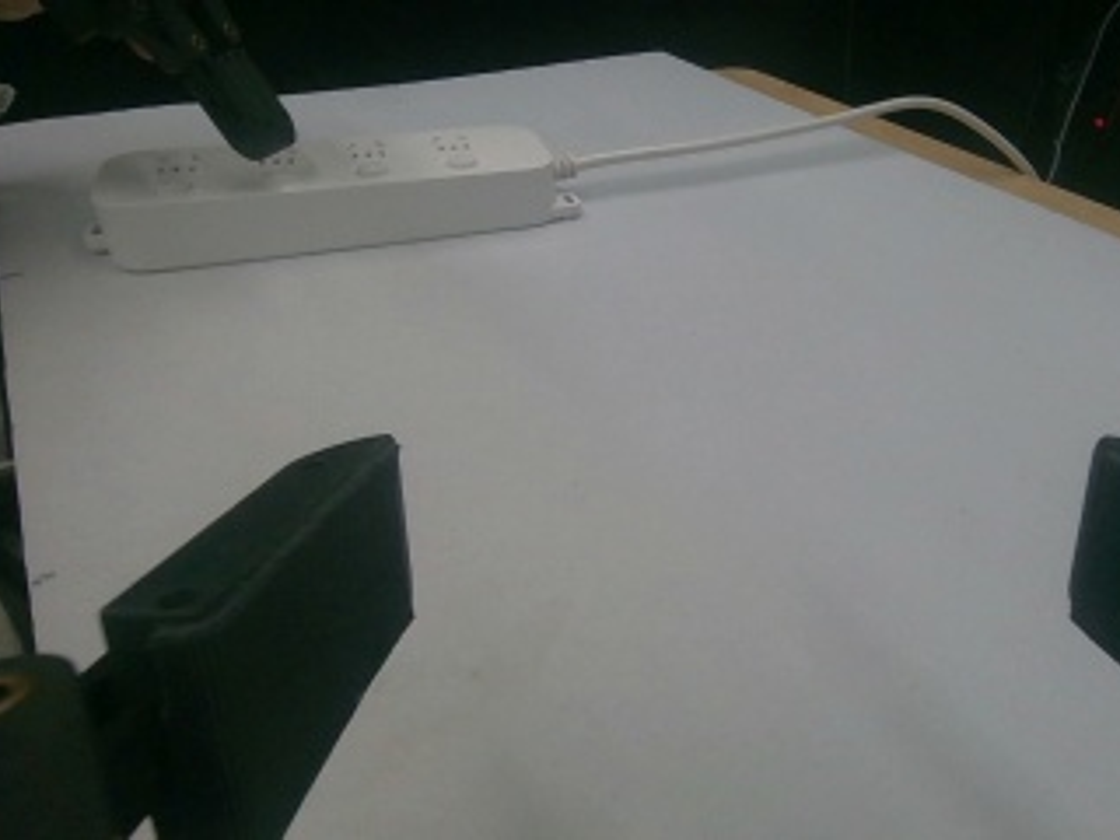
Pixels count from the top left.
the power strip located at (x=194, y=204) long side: 19.7 cm
